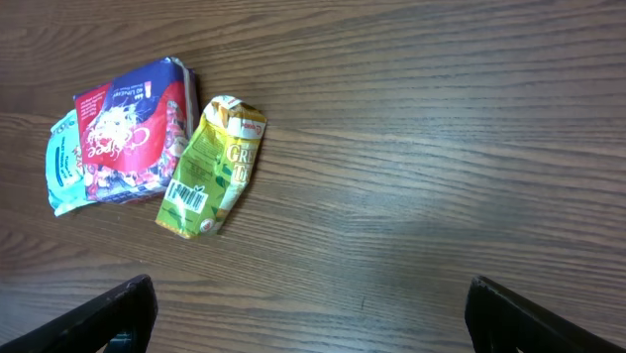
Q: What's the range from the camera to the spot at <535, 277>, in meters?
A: 0.250 m, roughly.
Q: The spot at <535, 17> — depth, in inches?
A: That's 10.3 in.
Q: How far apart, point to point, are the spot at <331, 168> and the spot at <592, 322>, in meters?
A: I get 0.230 m.
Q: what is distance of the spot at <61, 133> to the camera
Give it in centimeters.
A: The spot at <61, 133> sits about 37.4 cm away.
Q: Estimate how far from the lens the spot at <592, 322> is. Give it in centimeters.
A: That's 23.7 cm.
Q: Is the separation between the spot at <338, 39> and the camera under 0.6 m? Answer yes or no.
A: Yes.
